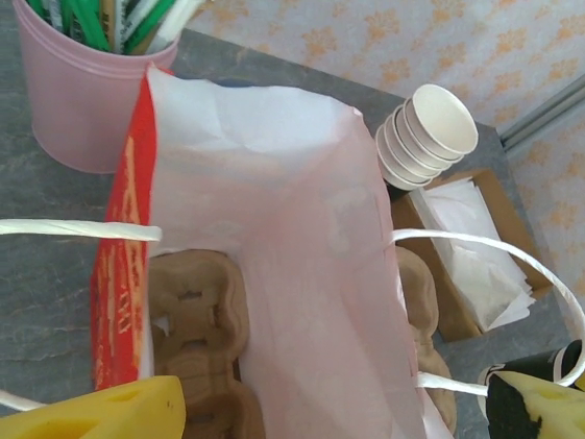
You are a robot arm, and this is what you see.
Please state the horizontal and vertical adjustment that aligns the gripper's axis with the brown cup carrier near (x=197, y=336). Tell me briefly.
Go 12.3 centimetres left and 16.6 centimetres down.

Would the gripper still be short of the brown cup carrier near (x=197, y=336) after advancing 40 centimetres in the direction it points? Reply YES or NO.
NO.

